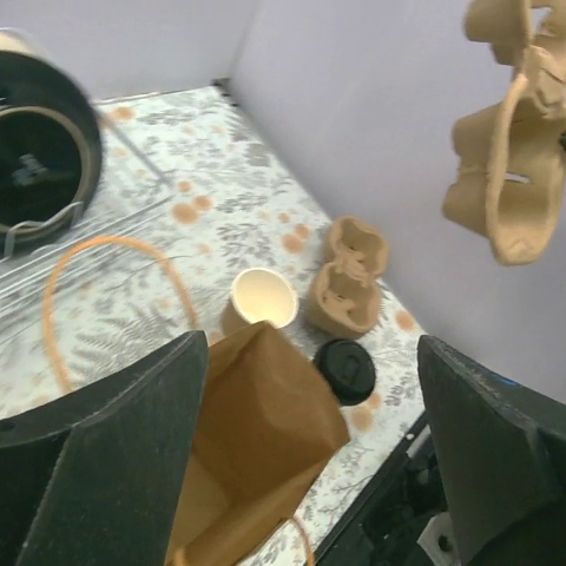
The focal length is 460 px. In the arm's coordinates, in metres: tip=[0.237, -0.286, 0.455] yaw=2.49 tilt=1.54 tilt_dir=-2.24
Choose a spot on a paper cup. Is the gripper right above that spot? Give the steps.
Paper cup: at (262, 295)
Where the gripper would land: (101, 538)
Gap right in the picture ≈ 0.110 m
Gap up in the picture ≈ 0.273 m
Picture right, in the arm's axes = (cos(yaw), sin(yaw)) = (cos(2.49), sin(2.49)) = (-0.795, 0.606)
Picture up, in the arm's axes = (-sin(yaw), cos(yaw)) = (-0.606, -0.795)
Move = gap right × picture right + gap up × picture up = 0.110 × (-0.795, 0.606) + 0.273 × (-0.606, -0.795) = (-0.253, -0.150) m
Target = tip + move = (0.237, -0.286) + (-0.253, -0.150) = (-0.016, -0.436) m
Length of the move = √((-0.253)² + (-0.150)²) = 0.294 m
Lined up (within 0.02 m)? 0.294 ≥ 0.02, so no
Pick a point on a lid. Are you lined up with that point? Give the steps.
Lid: at (343, 362)
Where the gripper would land: (101, 538)
Gap right in the picture ≈ 0.216 m
Gap up in the picture ≈ 0.198 m
Picture right, in the arm's axes = (cos(yaw), sin(yaw)) = (cos(2.49), sin(2.49)) = (-0.795, 0.606)
Picture up, in the arm's axes = (-sin(yaw), cos(yaw)) = (-0.606, -0.795)
Move = gap right × picture right + gap up × picture up = 0.216 × (-0.795, 0.606) + 0.198 × (-0.606, -0.795) = (-0.292, -0.027) m
Target = tip + move = (0.237, -0.286) + (-0.292, -0.027) = (-0.055, -0.313) m
Length of the move = √((-0.292)² + (-0.027)²) = 0.293 m
Lined up (within 0.02 m)? 0.293 ≥ 0.02, so no
